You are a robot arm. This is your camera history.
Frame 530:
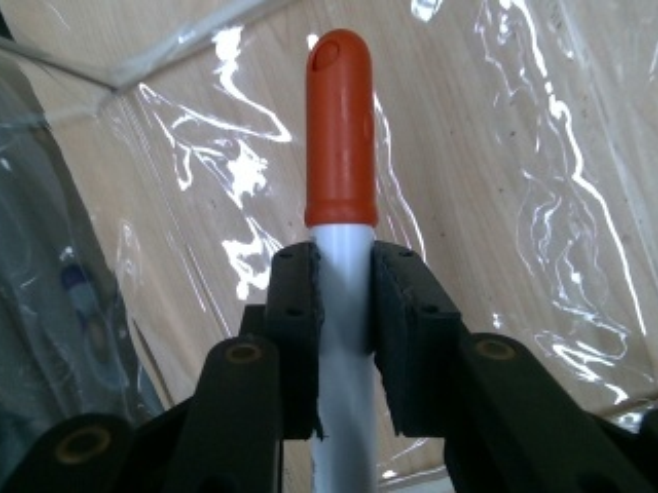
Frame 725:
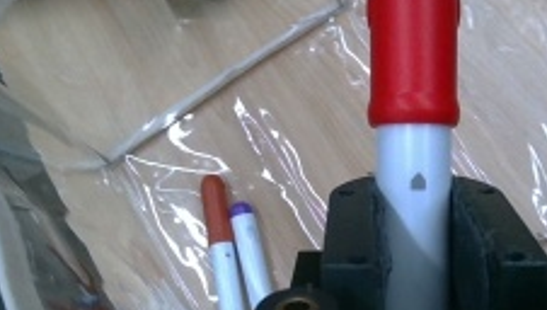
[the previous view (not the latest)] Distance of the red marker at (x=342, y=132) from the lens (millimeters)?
101
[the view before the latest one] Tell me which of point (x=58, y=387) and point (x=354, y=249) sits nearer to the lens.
point (x=354, y=249)
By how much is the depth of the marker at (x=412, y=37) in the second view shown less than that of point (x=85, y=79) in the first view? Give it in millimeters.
109
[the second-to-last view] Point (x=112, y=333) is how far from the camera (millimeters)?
232
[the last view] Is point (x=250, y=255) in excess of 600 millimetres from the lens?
No
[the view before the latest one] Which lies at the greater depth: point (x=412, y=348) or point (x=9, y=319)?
point (x=9, y=319)
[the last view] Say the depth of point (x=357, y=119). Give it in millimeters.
355
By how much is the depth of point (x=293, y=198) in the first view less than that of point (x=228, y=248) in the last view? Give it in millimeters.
126
